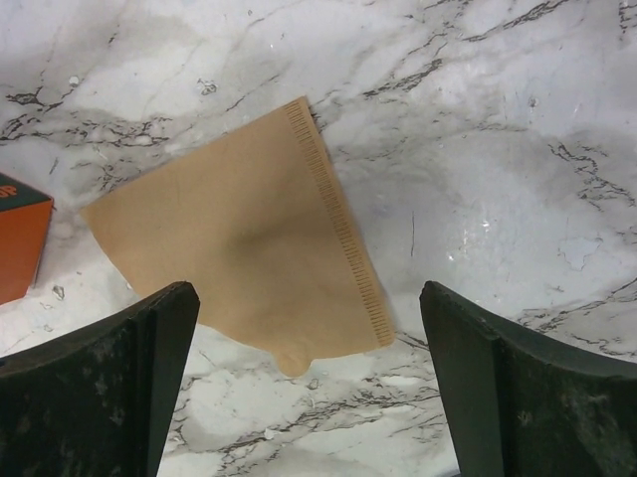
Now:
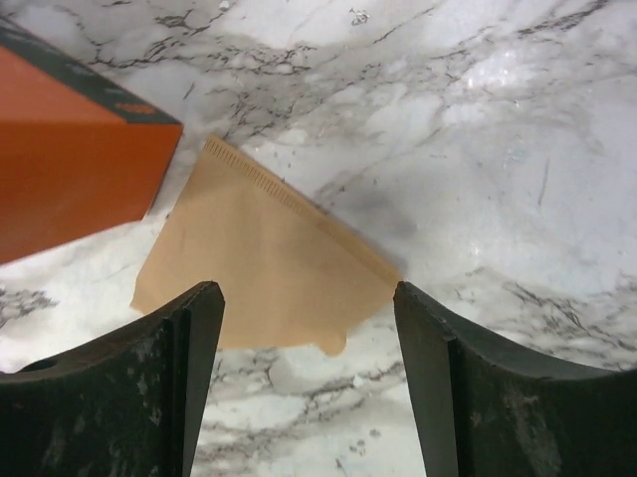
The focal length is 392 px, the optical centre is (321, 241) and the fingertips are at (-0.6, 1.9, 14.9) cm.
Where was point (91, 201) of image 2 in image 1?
out of view
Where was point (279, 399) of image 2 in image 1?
[196, 457]
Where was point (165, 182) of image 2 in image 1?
[45, 256]
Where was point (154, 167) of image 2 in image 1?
[32, 242]
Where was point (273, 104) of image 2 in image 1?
[139, 175]
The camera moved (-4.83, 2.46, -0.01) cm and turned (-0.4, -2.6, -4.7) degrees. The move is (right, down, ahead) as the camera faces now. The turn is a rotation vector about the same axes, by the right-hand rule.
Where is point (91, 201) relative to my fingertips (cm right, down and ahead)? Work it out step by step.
In image 1: out of view, so can't triangulate
Depth by eye: about 14.5 cm
Right of the camera = (x - centre x) * depth / focal length = (91 - 321) * 14.5 / 392 = -8.5 cm
Down from the camera = (y - centre y) * depth / focal length = (201 - 241) * 14.5 / 392 = -1.5 cm
From the fingertips = (right, down, depth) - fingertips = (-8.5, -1.5, 14.5) - (-0.6, 1.9, 14.9) = (-7.9, -3.4, -0.4) cm
Is that point where the fingertips would close? no
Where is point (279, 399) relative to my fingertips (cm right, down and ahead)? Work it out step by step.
In image 1: (196, 457)
Lens distortion: small
Without the rotation = (196, 457) rotated by (0.4, 2.6, 4.7) degrees = (199, 440)
Parallax in x = 199 - 279 = -80 px
Pixels from centre = 199 - 321 = -122 px
Depth = (focal length * move right - pixels from centre * move ahead) / parallax = (392 * (-4.83) - (-122) * (-0.01)) / (-80) = (-1893.36 - 1.22) / (-80) = -1894.58 / (-80) = 23.7 cm
Right of the camera = (x - centre x) * depth / focal length = (279 - 321) * 23.7 / 392 = -2.5 cm
Down from the camera = (y - centre y) * depth / focal length = (399 - 241) * 23.7 / 392 = 9.6 cm
From the fingertips = (right, down, depth) - fingertips = (-2.5, 9.6, 23.7) - (-0.6, 1.9, 14.9) = (-1.9, 7.7, 8.8) cm
Is that point where the fingertips would close? no
